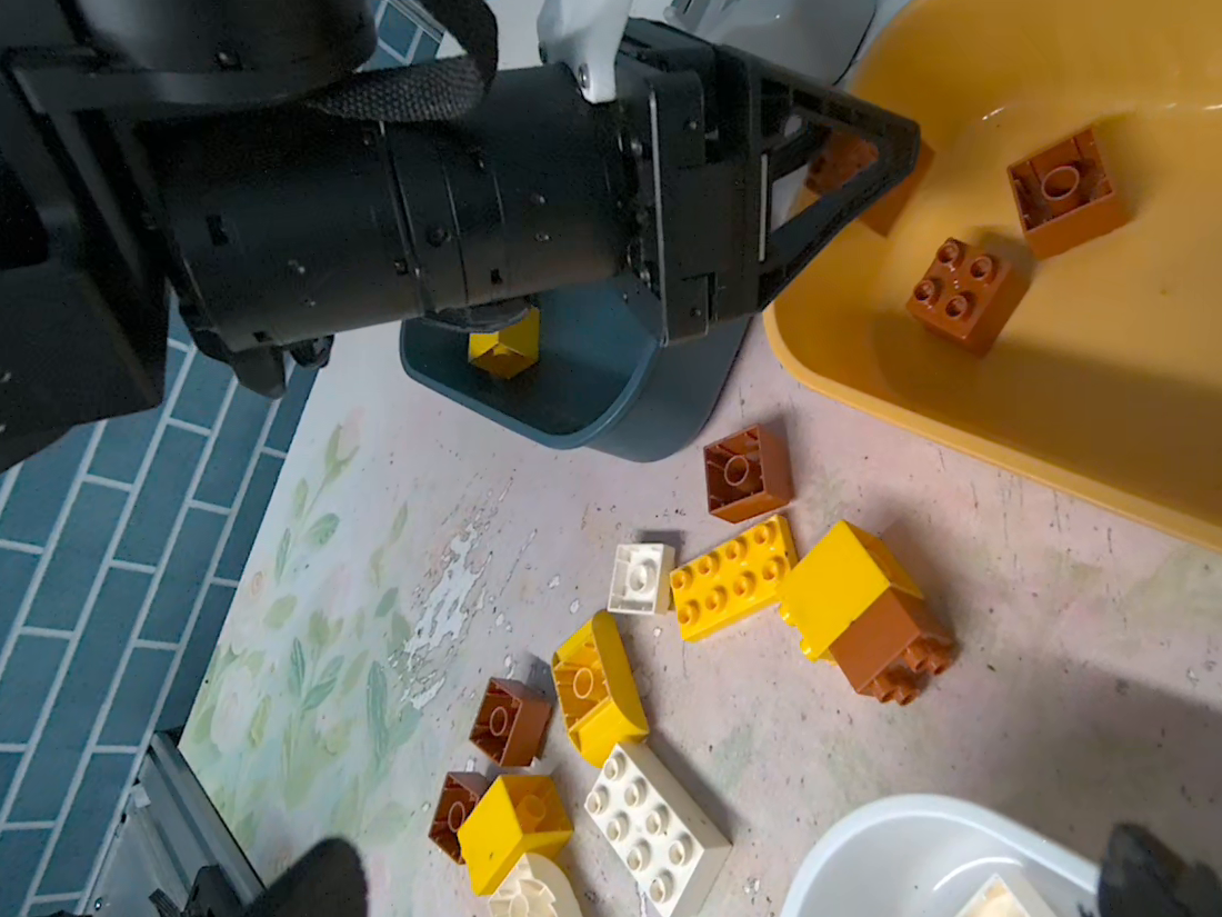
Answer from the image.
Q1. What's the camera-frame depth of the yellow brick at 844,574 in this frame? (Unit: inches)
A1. 11.0 inches

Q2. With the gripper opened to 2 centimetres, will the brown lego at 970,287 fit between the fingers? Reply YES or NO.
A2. NO

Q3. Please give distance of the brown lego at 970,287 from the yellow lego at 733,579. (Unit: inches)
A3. 5.9 inches

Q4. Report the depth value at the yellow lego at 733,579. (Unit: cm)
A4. 33.2 centimetres

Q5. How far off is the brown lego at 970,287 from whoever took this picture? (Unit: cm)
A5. 29.0 centimetres

